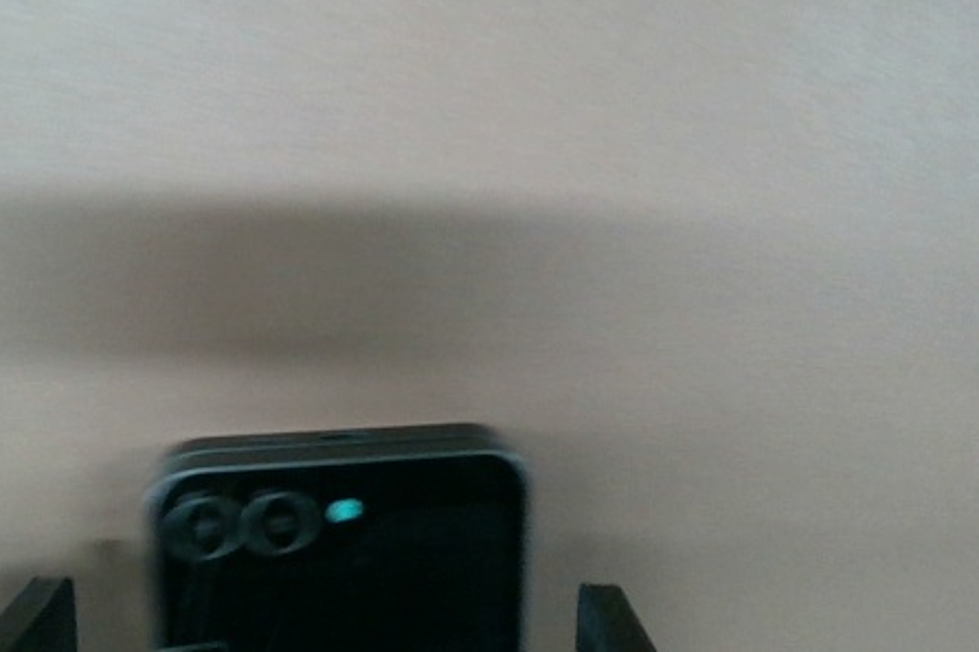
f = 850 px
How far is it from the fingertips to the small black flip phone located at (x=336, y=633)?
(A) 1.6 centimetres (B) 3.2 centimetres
A
